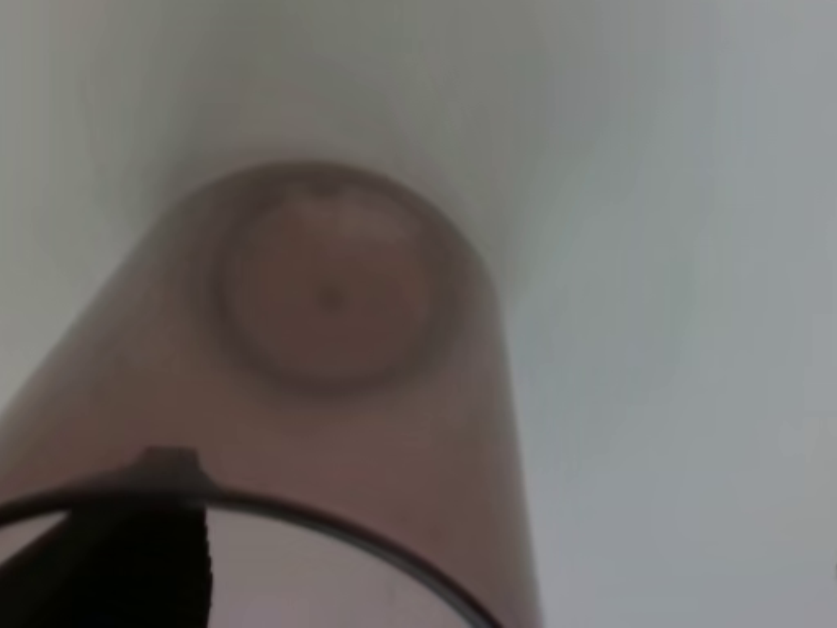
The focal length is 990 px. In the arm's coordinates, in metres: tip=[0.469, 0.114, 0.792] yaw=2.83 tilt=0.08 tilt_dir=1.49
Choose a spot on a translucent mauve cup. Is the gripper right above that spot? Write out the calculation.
Translucent mauve cup: pixel (329, 336)
Spot straight below the gripper: (507, 235)
Gap right in the picture ≈ -0.034 m
Gap up in the picture ≈ -0.018 m
Picture right, in the arm's axes = (cos(yaw), sin(yaw)) = (cos(2.83), sin(2.83)) = (-0.952, 0.307)
Picture up, in the arm's axes = (-sin(yaw), cos(yaw)) = (-0.307, -0.952)
Move = gap right * picture right + gap up * picture up = -0.034 * (-0.952, 0.307) + (-0.018) * (-0.307, -0.952) = (0.038, 0.007) m
Target = tip + move = (0.469, 0.114) + (0.038, 0.007) = (0.507, 0.121) m
Distance to move = sqrt(0.038^2 + 0.007^2) = 0.039 m
Lined up (within 0.02 m)? 0.039 >= 0.02, so no
